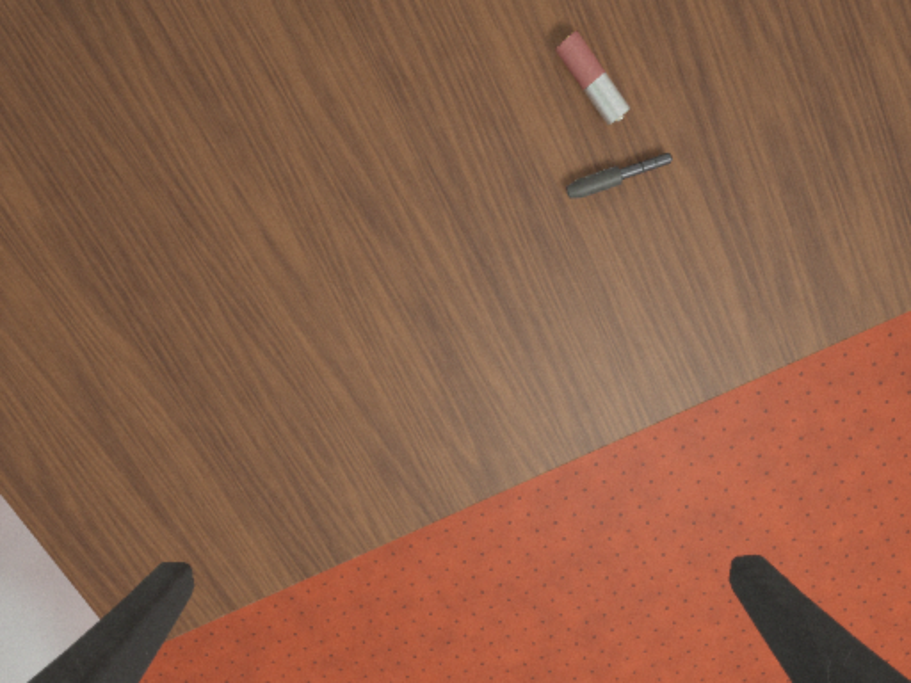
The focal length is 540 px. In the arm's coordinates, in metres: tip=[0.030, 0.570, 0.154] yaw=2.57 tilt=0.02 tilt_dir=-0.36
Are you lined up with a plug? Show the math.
Plug: at (612, 176)
Going straight down, the gripper lands at: (466, 309)
Error right in the picture ≈ 0.083 m
Error up in the picture ≈ 0.077 m
Picture right, in the arm's axes = (cos(yaw), sin(yaw)) = (cos(2.57), sin(2.57)) = (-0.841, 0.541)
Picture up, in the arm's axes = (-sin(yaw), cos(yaw)) = (-0.541, -0.841)
Move = error right × picture right + error up × picture up = 0.083 × (-0.841, 0.541) + 0.077 × (-0.541, -0.841) = (-0.111, -0.020) m
Goal = tip + move = (0.030, 0.570) + (-0.111, -0.020) = (-0.081, 0.550) m
Distance to move = √((-0.111)² + (-0.020)²) = 0.113 m
Lined up (within 0.02 m)? 0.113 ≥ 0.02, so no
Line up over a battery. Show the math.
Battery: at (593, 79)
Going straight down, the gripper lands at: (466, 309)
Error right in the picture ≈ 0.070 m
Error up in the picture ≈ 0.127 m
Picture right, in the arm's axes = (cos(yaw), sin(yaw)) = (cos(2.57), sin(2.57)) = (-0.841, 0.541)
Picture up, in the arm's axes = (-sin(yaw), cos(yaw)) = (-0.541, -0.841)
Move = error right × picture right + error up × picture up = 0.070 × (-0.841, 0.541) + 0.127 × (-0.541, -0.841) = (-0.128, -0.069) m
Goal = tip + move = (0.030, 0.570) + (-0.128, -0.069) = (-0.098, 0.501) m
Distance to move = √((-0.128)² + (-0.069)²) = 0.145 m
Lined up already (within 0.02 m)? 0.145 ≥ 0.02, so no
